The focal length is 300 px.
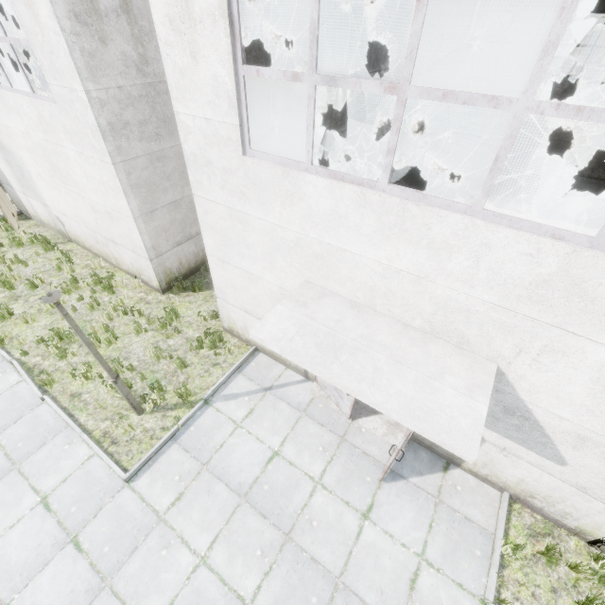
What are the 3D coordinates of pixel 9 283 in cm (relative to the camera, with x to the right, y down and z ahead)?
(-911, -60, 942)

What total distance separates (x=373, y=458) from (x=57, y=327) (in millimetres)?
8439

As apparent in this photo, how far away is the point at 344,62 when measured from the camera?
7.96 metres

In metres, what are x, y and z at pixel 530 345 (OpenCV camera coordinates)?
(2.86, 0.54, 3.78)

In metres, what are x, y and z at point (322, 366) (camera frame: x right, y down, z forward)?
(0.27, 0.86, 4.08)

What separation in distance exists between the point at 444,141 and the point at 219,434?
1847cm

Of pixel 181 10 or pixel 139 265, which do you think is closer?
pixel 181 10

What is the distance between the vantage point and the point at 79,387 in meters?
7.12

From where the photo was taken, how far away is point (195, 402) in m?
6.92

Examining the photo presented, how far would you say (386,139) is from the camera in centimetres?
1260

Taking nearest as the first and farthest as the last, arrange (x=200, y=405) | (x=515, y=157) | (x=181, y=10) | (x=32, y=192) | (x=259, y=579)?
(x=181, y=10), (x=259, y=579), (x=200, y=405), (x=32, y=192), (x=515, y=157)

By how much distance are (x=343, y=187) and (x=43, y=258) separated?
38.8ft

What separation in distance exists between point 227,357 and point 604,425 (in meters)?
7.03

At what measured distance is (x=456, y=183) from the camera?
16.5 metres

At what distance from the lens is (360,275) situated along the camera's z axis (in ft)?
15.3

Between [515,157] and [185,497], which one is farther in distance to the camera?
[515,157]

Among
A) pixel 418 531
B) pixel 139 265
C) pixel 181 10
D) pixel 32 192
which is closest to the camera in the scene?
pixel 181 10

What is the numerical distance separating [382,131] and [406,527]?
12.7 metres

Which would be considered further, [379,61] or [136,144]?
[379,61]

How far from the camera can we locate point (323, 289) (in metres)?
5.24

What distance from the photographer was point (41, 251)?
11031 millimetres

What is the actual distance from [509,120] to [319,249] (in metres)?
16.3

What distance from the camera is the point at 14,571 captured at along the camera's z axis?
187 inches
